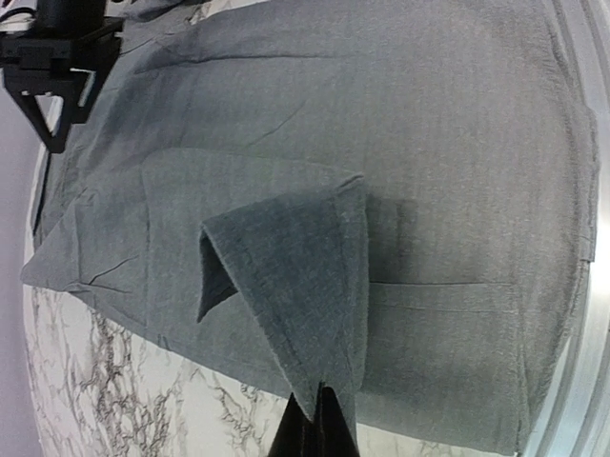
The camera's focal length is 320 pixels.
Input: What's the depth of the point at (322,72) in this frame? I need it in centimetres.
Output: 21.8 cm.
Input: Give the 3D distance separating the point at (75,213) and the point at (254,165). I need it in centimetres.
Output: 22.2 cm.
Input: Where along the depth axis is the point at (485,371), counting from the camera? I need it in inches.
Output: 6.3 in.
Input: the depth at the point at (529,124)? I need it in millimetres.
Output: 164 mm.
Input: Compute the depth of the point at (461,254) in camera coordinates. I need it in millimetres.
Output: 176 mm.
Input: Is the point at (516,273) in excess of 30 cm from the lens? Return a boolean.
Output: False
